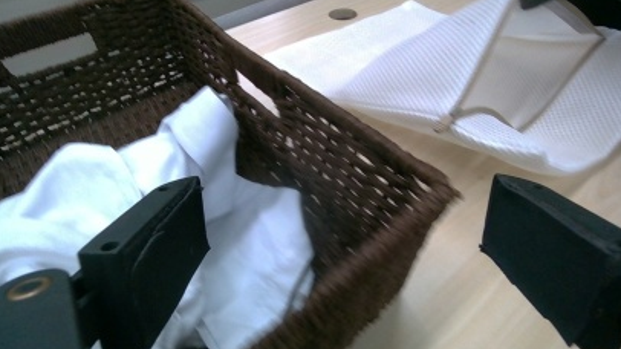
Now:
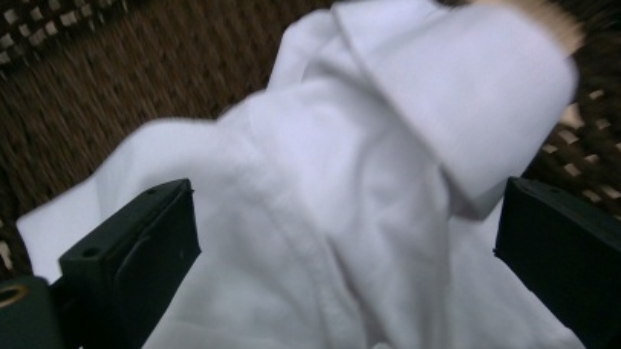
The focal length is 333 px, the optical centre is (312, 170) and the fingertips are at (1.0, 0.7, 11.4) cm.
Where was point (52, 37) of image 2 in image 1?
[41, 136]
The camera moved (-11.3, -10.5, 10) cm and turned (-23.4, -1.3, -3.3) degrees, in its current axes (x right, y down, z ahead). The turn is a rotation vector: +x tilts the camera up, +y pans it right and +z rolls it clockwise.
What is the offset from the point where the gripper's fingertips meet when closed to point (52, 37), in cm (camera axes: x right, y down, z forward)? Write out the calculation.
In image 1: (41, 136)
Lens distortion: small
With the camera's turn undone = (41, 136) rotated by (23.4, 1.3, 3.3) degrees = (21, -33)
Shift in y = -33 - 37 = -70 px
Pixels from centre = -33 - 170 = -203 px
Depth = (focal length * move down - pixels from centre * move ahead) / shift = (333 * (-10.5) - (-203) * 10) / (-70) = (-3496.5 - (-2030)) / (-70) = -1466.5 / (-70) = 20.9 cm
Right of the camera ~ -16.5 cm
Down from the camera ~ -8.5 cm
Offset = (right, down, depth) - fingertips = (-16.5, -8.5, 20.9) - (1.0, 0.7, 11.4) = (-17.5, -9.2, 9.5) cm
Is that point where the fingertips would close? no
